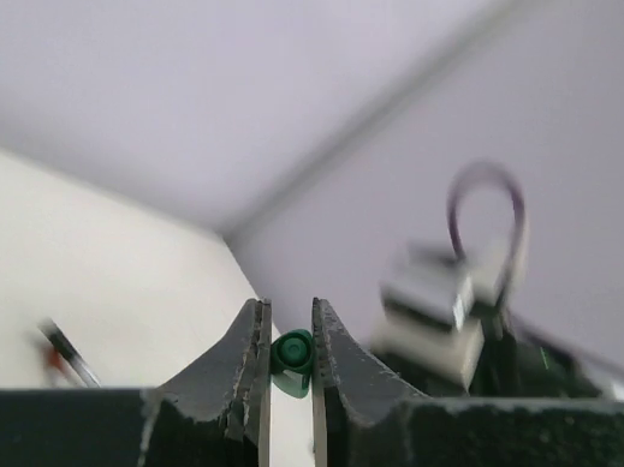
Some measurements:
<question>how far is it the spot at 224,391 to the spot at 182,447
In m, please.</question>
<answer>Estimated: 0.032 metres.</answer>
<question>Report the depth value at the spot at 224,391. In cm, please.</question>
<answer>Roughly 7.4 centimetres from the viewpoint.</answer>
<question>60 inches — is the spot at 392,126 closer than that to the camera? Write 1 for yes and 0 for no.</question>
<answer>1</answer>
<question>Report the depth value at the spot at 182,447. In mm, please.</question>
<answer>43 millimetres or so.</answer>
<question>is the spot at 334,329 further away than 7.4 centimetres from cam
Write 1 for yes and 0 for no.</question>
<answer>1</answer>
